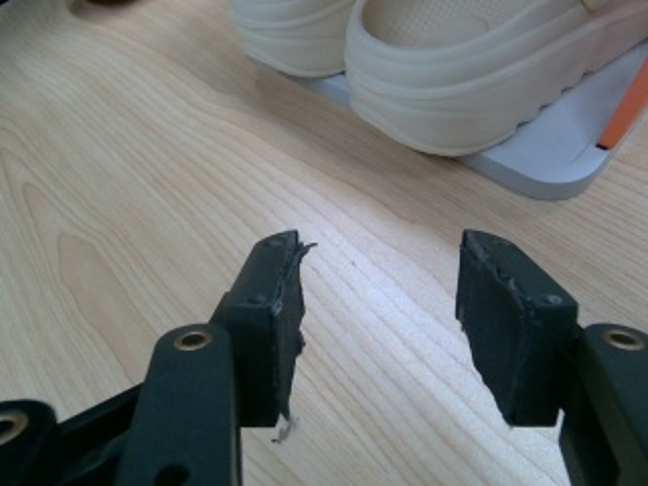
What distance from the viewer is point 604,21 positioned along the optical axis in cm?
18.5

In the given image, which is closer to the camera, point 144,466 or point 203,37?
point 144,466

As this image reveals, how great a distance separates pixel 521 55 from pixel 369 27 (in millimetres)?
65

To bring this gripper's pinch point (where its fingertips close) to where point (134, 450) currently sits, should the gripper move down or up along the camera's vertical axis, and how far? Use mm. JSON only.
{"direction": "down", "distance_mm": 17}

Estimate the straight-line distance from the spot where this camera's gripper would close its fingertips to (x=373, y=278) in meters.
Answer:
0.083

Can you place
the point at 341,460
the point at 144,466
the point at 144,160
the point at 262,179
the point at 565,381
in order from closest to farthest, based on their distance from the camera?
1. the point at 144,466
2. the point at 565,381
3. the point at 341,460
4. the point at 262,179
5. the point at 144,160

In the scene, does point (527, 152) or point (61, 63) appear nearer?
point (527, 152)

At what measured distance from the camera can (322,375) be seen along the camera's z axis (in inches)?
6.95

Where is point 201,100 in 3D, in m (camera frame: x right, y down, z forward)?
(-0.079, -0.092, 0.288)

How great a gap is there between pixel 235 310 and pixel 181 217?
0.177 metres

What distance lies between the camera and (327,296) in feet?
0.637

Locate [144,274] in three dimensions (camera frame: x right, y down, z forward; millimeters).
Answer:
(-89, 16, 224)

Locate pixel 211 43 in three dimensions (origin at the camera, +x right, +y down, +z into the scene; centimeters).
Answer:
(-8.0, -14.4, 32.0)

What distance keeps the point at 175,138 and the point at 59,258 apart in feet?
0.307

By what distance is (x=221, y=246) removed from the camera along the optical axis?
0.222 m

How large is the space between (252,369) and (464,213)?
15.0 cm

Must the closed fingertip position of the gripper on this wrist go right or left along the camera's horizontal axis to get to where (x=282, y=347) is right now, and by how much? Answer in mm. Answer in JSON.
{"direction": "left", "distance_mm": 22}

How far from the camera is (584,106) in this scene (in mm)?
202

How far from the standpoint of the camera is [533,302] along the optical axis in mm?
71

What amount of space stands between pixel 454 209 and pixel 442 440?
0.100 m

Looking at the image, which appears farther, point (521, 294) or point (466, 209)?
point (466, 209)

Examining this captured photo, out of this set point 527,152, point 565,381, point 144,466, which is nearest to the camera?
point 144,466

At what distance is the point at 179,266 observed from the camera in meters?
0.222

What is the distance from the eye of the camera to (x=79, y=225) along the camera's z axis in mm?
252

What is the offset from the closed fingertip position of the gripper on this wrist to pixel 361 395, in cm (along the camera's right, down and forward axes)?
(0.0, 5.2, 5.7)

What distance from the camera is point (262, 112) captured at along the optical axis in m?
0.268

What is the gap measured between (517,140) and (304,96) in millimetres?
129
